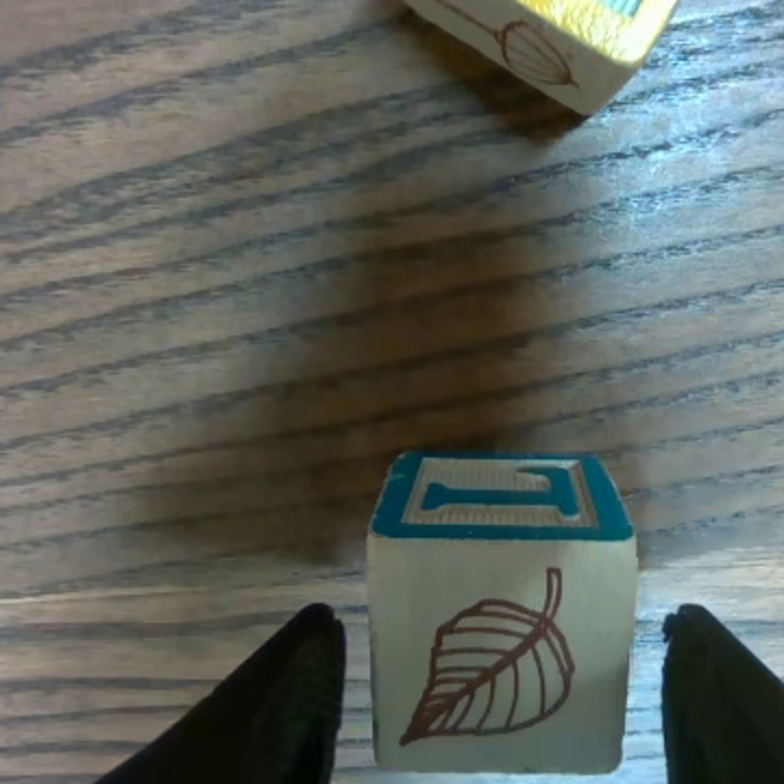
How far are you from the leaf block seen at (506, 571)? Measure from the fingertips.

1.0 in

